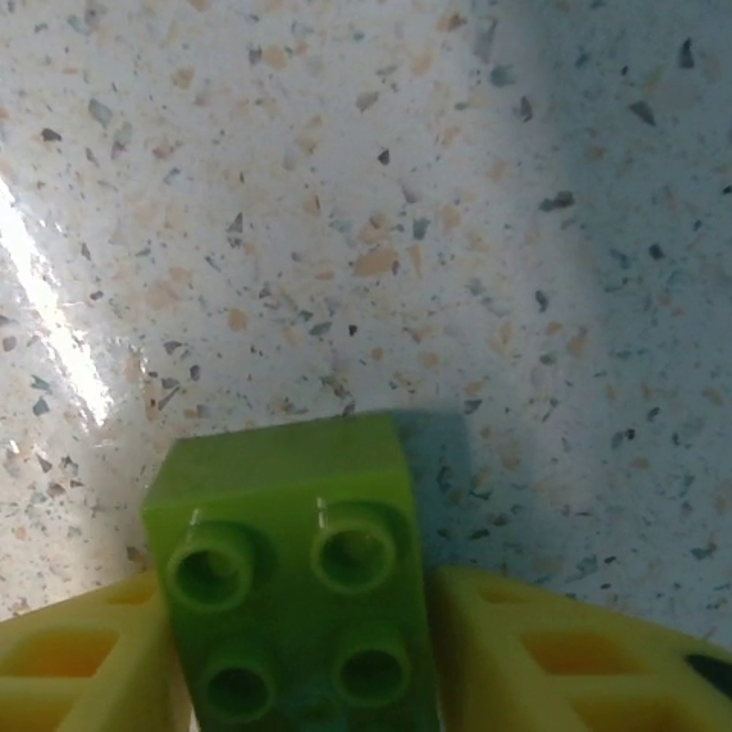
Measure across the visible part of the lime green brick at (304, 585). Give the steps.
Physical span ≈ 3.0 cm
Edge pixels: (169, 603), (419, 570)
Span in pixels = √((419 - 169)² + (603 - 570)²) = 252 px
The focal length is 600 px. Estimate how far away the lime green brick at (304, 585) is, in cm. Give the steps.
Depth = focal length · physical span / span in pixels = 600 · 3.0 / 252 = 7.1 cm
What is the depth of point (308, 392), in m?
0.084
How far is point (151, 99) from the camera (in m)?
0.073
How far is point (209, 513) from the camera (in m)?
0.069
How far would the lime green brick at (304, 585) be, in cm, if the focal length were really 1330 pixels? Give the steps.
Depth = focal length · physical span / span in pixels = 1330 · 3.0 / 252 = 15.8 cm
